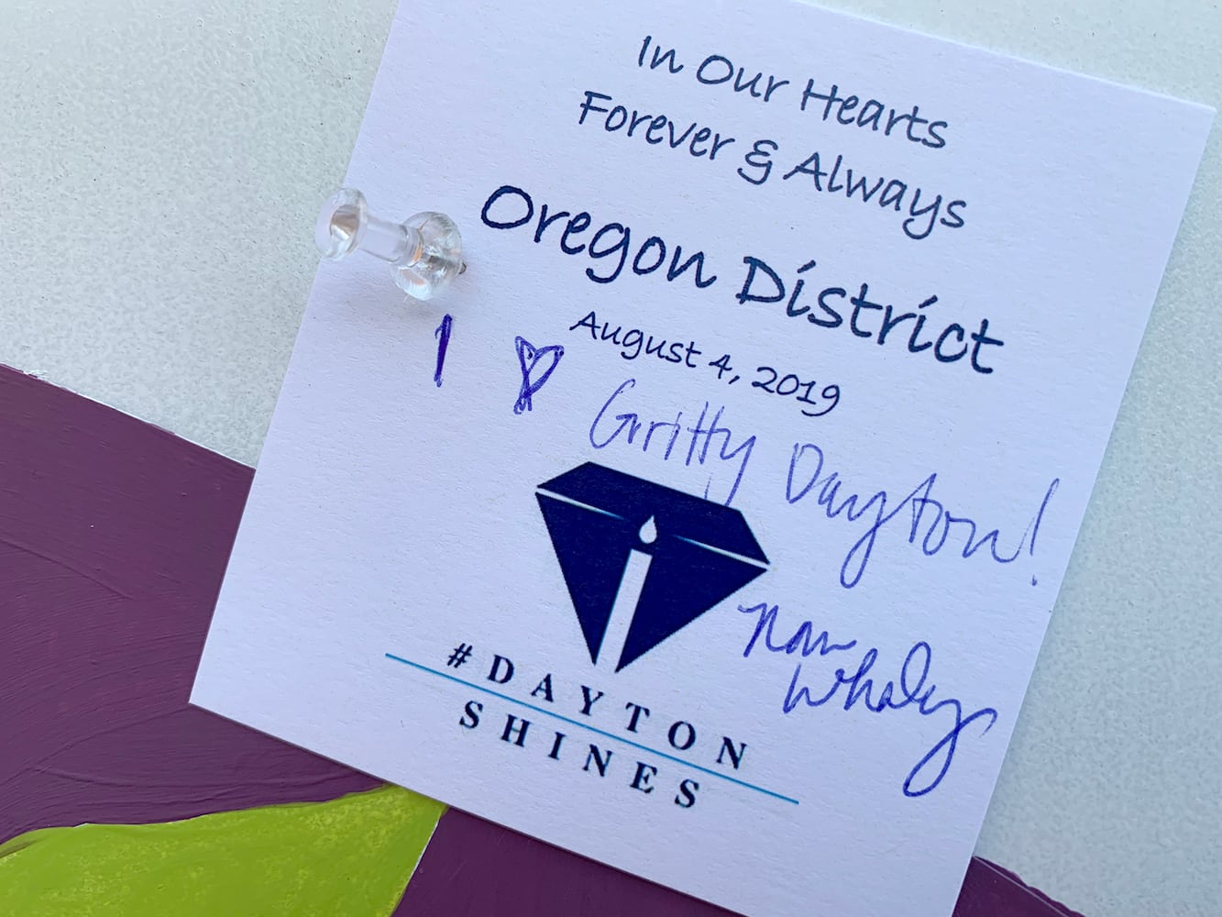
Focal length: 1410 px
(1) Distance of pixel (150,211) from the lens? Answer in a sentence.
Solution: It's about 14.2 centimeters away.
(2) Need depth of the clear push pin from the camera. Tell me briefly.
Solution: Approximately 13.3 centimeters.
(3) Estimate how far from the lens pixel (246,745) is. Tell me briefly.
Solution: Depth: 14.0 centimeters.
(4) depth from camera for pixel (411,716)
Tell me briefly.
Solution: 13.7 centimeters from the camera.
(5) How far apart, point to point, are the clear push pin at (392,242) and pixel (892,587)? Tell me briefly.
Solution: Just about 5.7 centimeters.
